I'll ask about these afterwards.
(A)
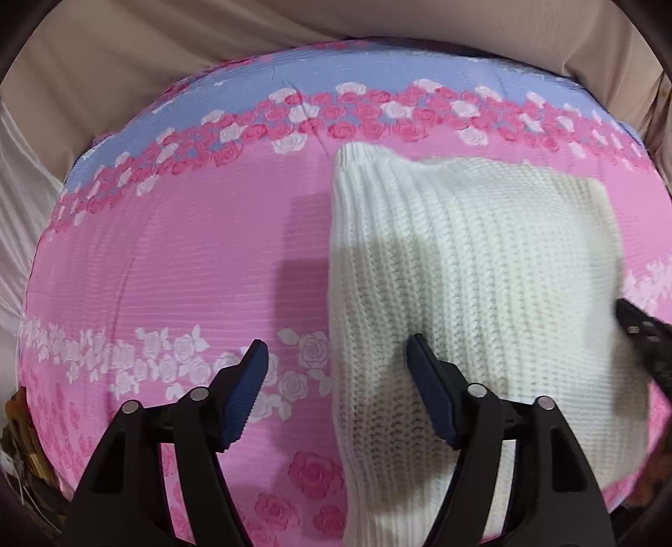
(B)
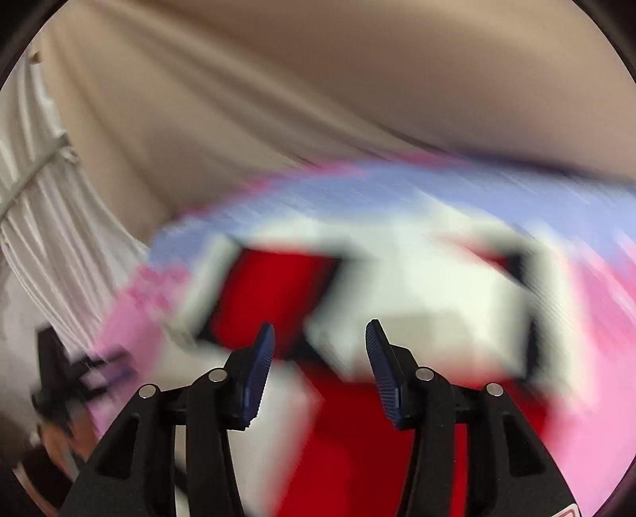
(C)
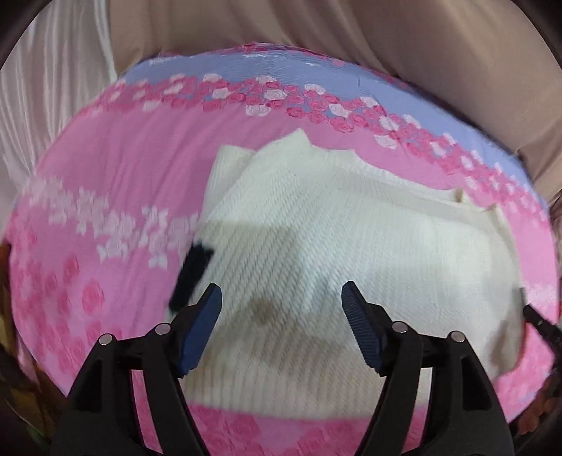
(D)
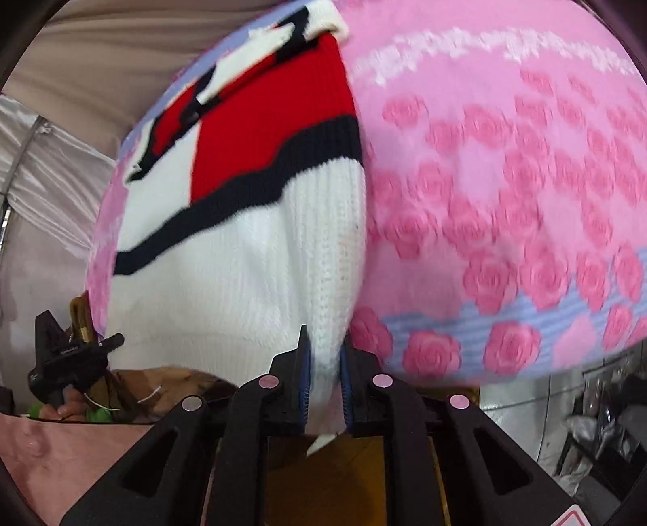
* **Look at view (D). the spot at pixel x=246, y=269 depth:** 165 mm
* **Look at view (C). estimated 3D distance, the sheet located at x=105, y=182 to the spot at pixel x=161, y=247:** 140 mm
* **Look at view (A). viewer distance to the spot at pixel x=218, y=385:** 76 mm
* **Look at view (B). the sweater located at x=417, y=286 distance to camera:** 211 mm
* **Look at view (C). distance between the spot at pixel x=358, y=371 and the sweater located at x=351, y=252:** 89 mm
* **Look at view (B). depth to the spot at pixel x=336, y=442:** 158 mm
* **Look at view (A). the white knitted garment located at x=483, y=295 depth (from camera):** 100 mm
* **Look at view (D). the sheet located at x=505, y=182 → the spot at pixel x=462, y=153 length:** 36 mm
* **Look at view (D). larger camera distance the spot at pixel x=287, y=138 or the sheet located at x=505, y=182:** the spot at pixel x=287, y=138
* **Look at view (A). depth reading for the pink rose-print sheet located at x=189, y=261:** 194 mm
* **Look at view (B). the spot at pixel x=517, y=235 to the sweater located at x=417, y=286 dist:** 130 mm
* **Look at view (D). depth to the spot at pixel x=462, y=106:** 144 mm
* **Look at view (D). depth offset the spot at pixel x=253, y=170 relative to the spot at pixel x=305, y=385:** 104 mm
